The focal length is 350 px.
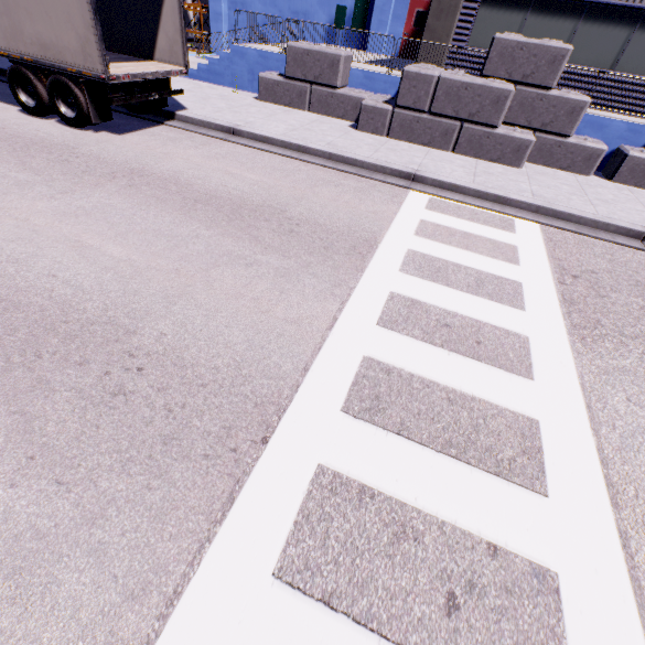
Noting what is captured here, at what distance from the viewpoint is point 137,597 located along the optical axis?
86.4 inches

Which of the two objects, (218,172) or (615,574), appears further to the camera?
(218,172)

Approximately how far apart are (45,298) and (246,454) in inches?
120

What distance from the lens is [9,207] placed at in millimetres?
5271

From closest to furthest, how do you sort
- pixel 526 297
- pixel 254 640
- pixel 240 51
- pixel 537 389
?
pixel 254 640
pixel 537 389
pixel 526 297
pixel 240 51

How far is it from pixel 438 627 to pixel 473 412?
184cm

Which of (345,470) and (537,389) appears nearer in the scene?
(345,470)

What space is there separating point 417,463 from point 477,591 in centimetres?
91

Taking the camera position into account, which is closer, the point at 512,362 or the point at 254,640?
the point at 254,640

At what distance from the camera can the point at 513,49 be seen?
9264 mm

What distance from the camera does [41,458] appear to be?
269 cm

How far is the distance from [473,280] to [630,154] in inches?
331

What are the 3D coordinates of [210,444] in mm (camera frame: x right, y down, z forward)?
(-944, 1020, 2970)

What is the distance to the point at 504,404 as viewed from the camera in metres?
3.77

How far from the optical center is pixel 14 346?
3.41m

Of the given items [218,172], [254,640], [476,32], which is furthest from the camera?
[476,32]

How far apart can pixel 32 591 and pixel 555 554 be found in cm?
354

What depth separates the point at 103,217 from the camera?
543 cm

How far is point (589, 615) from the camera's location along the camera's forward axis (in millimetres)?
2487

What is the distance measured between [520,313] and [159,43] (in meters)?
10.9

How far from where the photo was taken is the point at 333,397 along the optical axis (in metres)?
3.51

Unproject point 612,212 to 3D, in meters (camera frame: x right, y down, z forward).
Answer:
(6.67, -2.55, 8.19)

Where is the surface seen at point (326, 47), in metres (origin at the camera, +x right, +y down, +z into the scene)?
(0.13, -8.82, 11.03)
